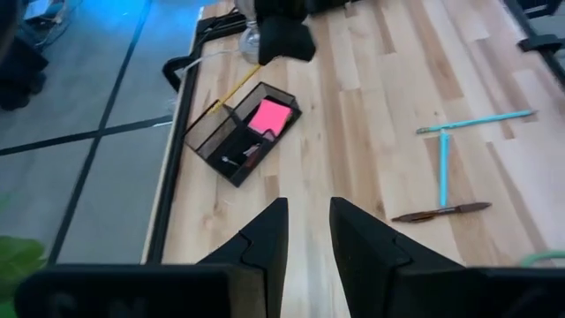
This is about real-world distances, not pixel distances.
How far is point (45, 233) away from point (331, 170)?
77.97 inches

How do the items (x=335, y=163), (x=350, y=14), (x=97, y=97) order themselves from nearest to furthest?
1. (x=335, y=163)
2. (x=350, y=14)
3. (x=97, y=97)

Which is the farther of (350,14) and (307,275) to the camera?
(350,14)

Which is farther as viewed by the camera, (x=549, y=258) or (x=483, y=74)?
(x=483, y=74)

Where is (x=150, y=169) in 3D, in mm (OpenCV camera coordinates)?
(-818, 45, 1740)

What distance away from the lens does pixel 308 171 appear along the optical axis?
53.1 centimetres

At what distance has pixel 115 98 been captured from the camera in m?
2.196

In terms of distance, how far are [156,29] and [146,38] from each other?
0.124 m

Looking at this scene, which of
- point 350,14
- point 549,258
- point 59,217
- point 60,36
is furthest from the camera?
point 60,36

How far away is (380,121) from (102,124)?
2.168 meters

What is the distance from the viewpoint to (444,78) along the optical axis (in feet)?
1.817

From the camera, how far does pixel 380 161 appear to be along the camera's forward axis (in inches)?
19.81

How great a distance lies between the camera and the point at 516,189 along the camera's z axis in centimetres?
42.3

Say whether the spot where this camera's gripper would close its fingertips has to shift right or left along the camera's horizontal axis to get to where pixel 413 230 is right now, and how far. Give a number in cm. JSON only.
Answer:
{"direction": "right", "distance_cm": 18.7}

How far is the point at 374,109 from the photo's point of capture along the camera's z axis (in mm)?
560

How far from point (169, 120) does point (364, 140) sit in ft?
5.494

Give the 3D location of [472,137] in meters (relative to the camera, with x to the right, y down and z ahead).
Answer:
(0.319, -0.041, 0.480)

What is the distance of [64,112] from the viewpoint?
7.488ft

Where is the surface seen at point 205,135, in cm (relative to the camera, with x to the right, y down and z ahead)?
(-14.6, -4.8, 52.7)

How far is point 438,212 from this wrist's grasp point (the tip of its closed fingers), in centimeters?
39.7

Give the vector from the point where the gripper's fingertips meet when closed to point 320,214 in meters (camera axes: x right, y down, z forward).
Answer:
(0.050, 0.070, 0.376)

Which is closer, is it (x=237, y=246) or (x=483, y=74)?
(x=237, y=246)

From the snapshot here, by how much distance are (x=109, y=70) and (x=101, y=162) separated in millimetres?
997

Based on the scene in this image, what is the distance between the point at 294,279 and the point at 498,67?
537 millimetres

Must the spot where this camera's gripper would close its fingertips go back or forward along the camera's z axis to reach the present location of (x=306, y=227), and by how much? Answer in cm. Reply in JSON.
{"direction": "forward", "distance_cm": 37.1}

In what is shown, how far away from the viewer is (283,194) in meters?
0.521

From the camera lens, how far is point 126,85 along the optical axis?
88.17 inches
